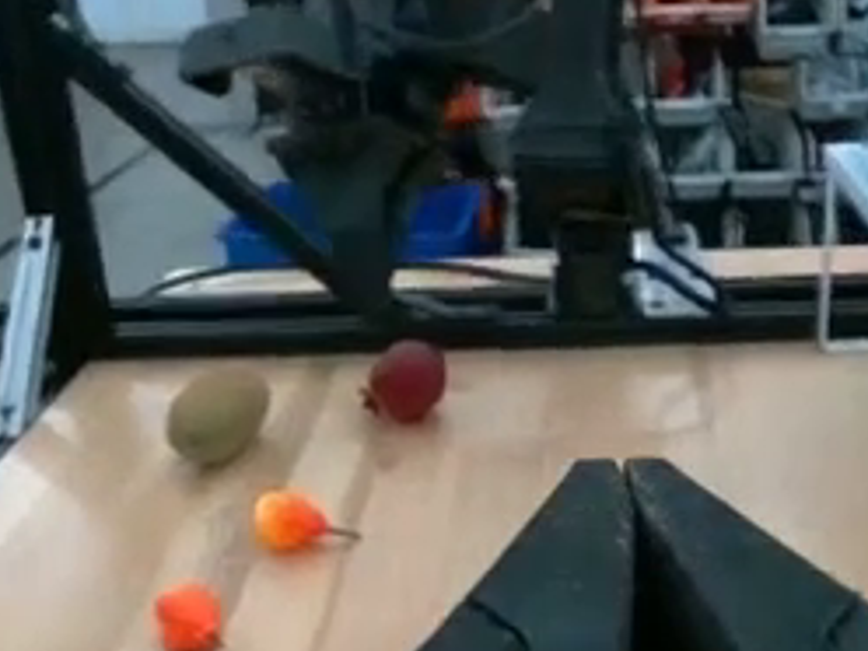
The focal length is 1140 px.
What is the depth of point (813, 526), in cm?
55.6
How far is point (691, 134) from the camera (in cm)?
230.7
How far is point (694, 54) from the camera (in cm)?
229.3
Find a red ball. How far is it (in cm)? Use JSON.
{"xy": [404, 390], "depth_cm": 67.2}
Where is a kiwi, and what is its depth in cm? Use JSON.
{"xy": [215, 411], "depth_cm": 64.1}
